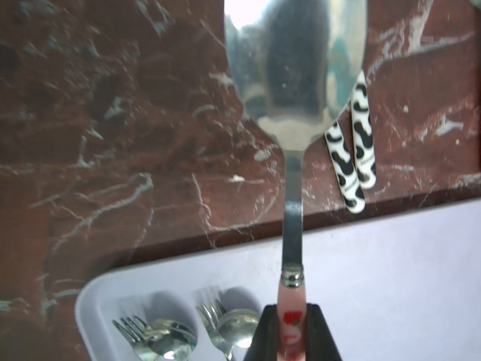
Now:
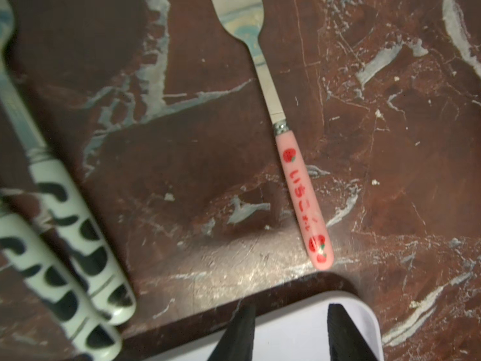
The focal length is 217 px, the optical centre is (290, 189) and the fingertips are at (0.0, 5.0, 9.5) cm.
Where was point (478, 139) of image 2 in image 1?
out of view
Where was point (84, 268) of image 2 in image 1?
[364, 143]
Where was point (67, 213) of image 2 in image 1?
[365, 105]
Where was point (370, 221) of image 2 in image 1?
out of view
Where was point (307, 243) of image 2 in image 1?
out of view
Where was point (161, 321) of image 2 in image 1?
[378, 198]
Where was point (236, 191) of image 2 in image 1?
[445, 111]
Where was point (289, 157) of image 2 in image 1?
out of view
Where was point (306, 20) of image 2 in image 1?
out of view
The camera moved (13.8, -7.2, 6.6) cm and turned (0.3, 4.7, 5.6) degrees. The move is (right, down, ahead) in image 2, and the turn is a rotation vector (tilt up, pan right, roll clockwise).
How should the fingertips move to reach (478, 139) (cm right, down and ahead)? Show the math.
Match in image 1: out of view, so can't triangulate
Depth ≈ 15.4 cm
Right of the camera ≈ 13.4 cm
Down from the camera ≈ -3.3 cm
From the fingertips = (right, down, depth) − fingertips = (13.4, -3.3, 15.4) − (0.0, 5.0, 9.5) = (13.4, -8.3, 5.9) cm
Between the fingers? no
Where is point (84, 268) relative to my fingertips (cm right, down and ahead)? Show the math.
Match in image 1: (364, 143)
Lens distortion: small
Without the rotation = (364, 143) rotated by (-0.3, -4.7, -5.6) degrees = (340, 139)
Parallax in x = 340 − 84 = 256 px
Pixels from centre = 340 − 290 = 50 px
Depth = (focal length × move right − pixels from centre × move ahead) / parallax = (217 × 13.8 − 50 × 6.6) / 256 = (2994.6 − 330) / 256 = 2664.6 / 256 = 10.4 cm
Right of the camera ≈ -9.9 cm
Down from the camera ≈ 3.5 cm
From the fingertips = (right, down, depth) − fingertips = (-9.9, 3.5, 10.4) − (0.0, 5.0, 9.5) = (-9.9, -1.5, 0.9) cm
Between the fingers? no
